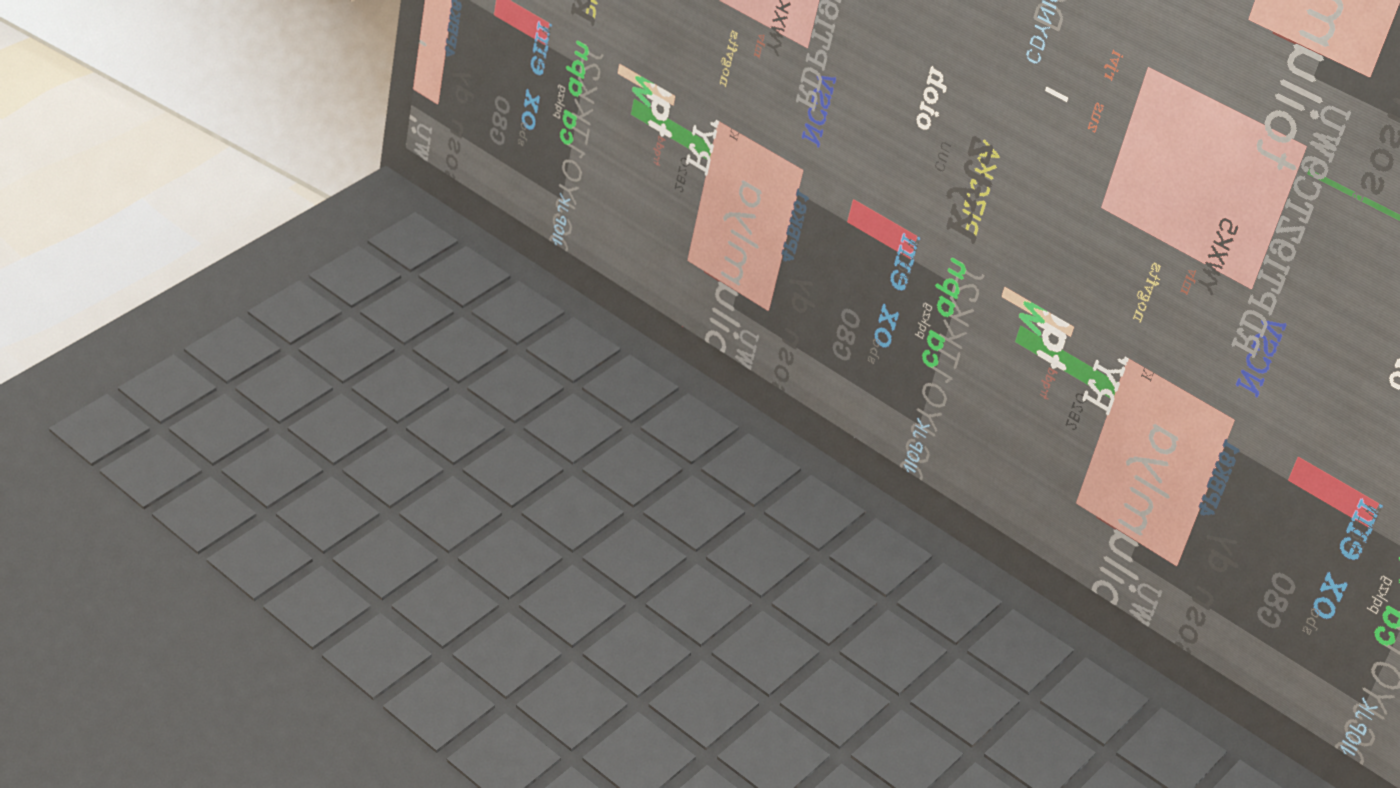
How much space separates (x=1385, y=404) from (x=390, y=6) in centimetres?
34.8

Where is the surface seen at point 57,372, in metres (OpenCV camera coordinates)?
(-0.150, -0.005, 0.516)

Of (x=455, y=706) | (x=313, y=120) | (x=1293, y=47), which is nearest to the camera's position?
(x=1293, y=47)

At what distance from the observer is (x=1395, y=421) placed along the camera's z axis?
40.7cm

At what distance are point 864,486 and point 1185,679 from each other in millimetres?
84

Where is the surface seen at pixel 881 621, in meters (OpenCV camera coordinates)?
(0.038, 0.048, 0.468)

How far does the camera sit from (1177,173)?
42.1 cm

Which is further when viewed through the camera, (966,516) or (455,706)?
(966,516)

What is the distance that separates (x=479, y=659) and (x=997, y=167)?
5.77 inches

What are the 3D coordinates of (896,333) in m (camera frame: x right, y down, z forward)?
(0.043, -0.013, 0.479)

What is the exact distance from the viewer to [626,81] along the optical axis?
0.51 metres

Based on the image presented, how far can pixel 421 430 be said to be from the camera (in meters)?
0.51

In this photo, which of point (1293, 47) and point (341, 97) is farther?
point (341, 97)

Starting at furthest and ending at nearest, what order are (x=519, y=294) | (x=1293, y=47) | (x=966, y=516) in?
(x=519, y=294) → (x=966, y=516) → (x=1293, y=47)

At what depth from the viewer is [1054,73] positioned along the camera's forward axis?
1.417ft

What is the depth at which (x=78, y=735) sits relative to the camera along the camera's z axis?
0.44m

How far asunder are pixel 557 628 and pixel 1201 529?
0.13 m

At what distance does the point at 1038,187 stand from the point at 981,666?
100 mm

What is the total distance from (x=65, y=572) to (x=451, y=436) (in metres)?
0.09

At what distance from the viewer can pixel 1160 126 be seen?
42.0 cm

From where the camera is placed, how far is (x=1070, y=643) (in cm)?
46.6

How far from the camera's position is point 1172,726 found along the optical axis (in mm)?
450
